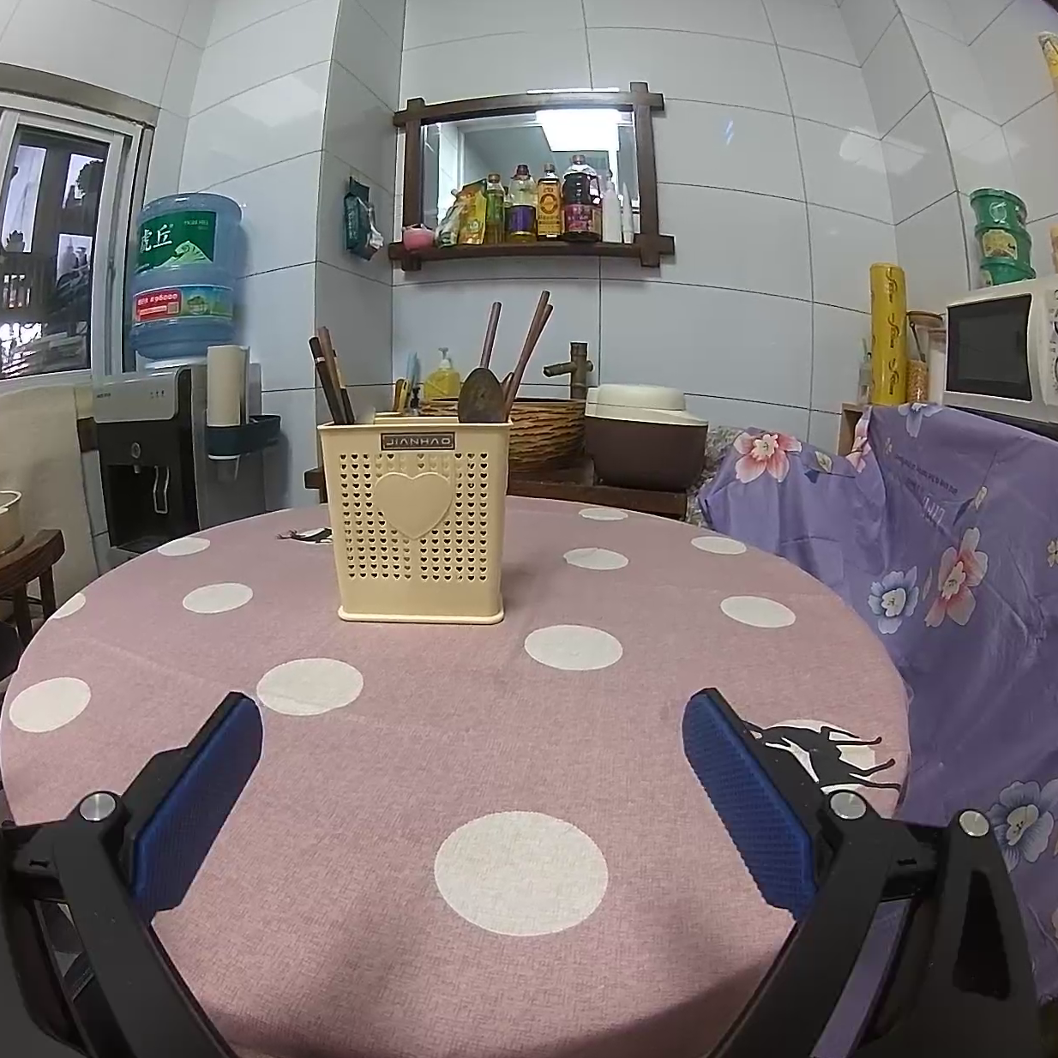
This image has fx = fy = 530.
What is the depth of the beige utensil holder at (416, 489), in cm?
40.1
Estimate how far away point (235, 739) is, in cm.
9.3
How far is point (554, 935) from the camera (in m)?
0.154
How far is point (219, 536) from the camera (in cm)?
64.5
